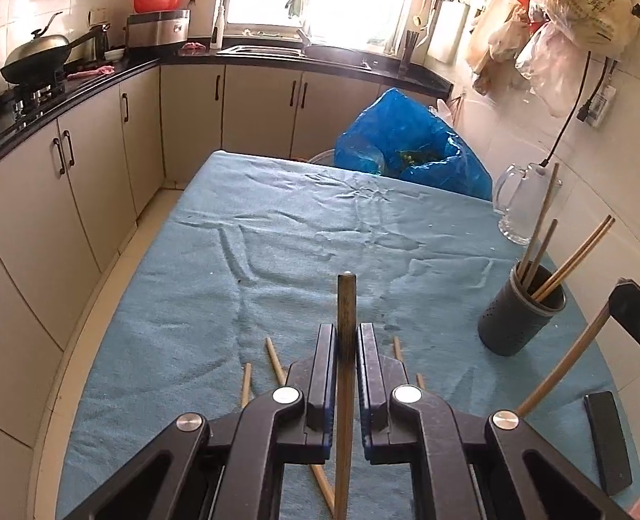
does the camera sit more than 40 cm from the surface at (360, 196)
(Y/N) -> Y
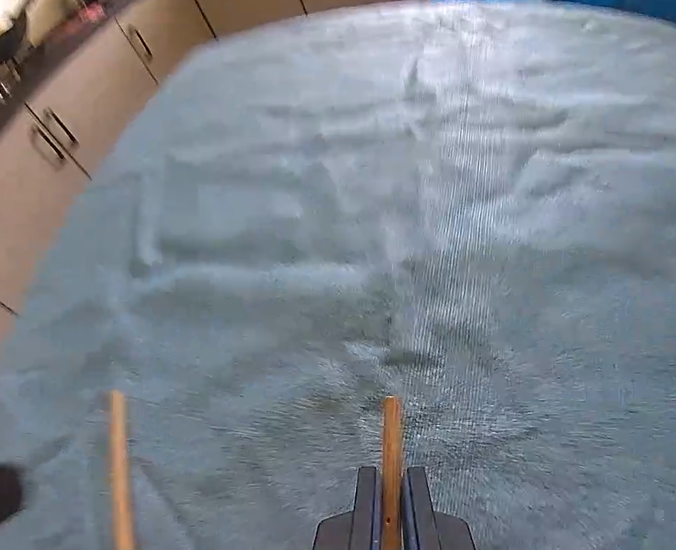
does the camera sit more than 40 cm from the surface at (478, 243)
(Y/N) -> N
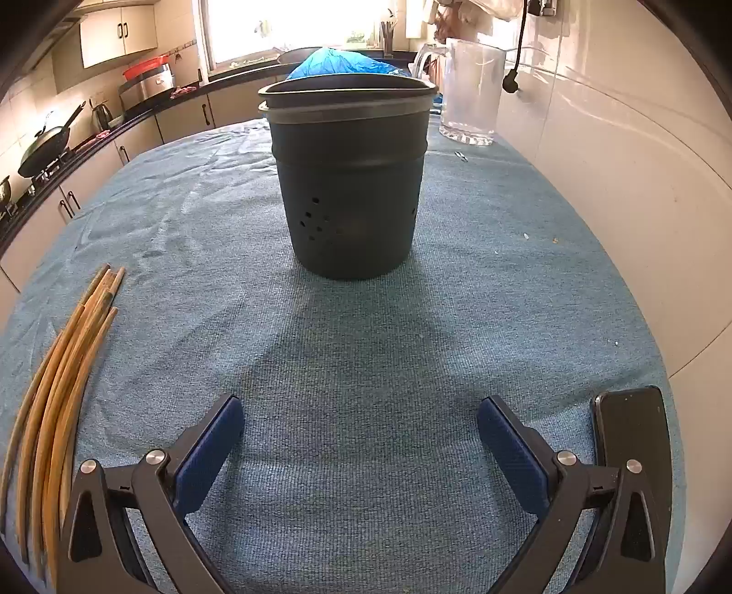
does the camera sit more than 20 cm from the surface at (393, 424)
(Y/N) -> N
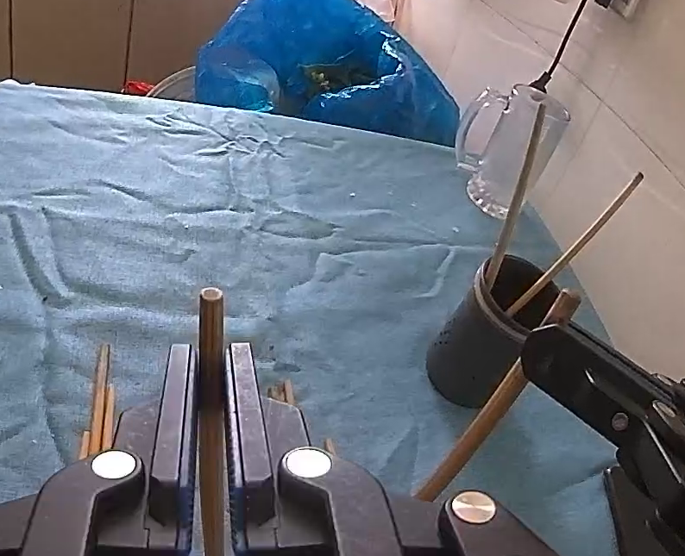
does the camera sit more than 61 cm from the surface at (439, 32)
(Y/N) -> Y
